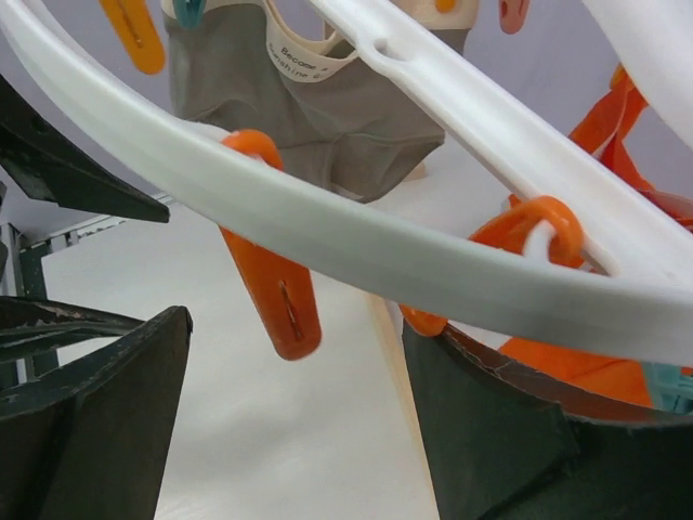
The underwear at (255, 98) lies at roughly 14.5 inches from the camera.
